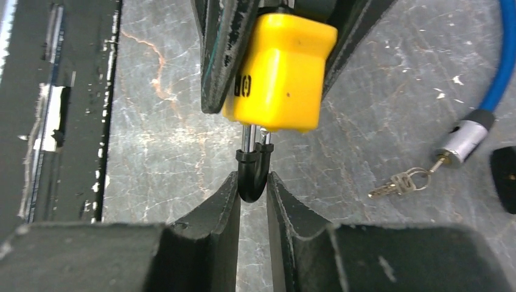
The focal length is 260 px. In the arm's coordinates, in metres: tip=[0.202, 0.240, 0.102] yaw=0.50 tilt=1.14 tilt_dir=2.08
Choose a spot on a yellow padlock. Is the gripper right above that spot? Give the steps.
Yellow padlock: pixel (274, 100)
Spot straight below the gripper: (253, 176)
Gap right in the image ≈ 0.008 m
Gap up in the image ≈ 0.013 m
Image right, in the arm's axes = (cos(yaw), sin(yaw)) = (cos(0.50), sin(0.50)) = (0.878, 0.479)
Image up, in the arm's axes = (-sin(yaw), cos(yaw)) = (-0.479, 0.878)
Move = gap right × image right + gap up × image up = 0.008 × (0.878, 0.479) + 0.013 × (-0.479, 0.878) = (0.001, 0.015) m
Goal = tip + move = (0.202, 0.240) + (0.001, 0.015) = (0.203, 0.255) m
Length of the move = √(0.001² + 0.015²) = 0.015 m
Lined up (within 0.02 m)? 0.015 < 0.02, so yes
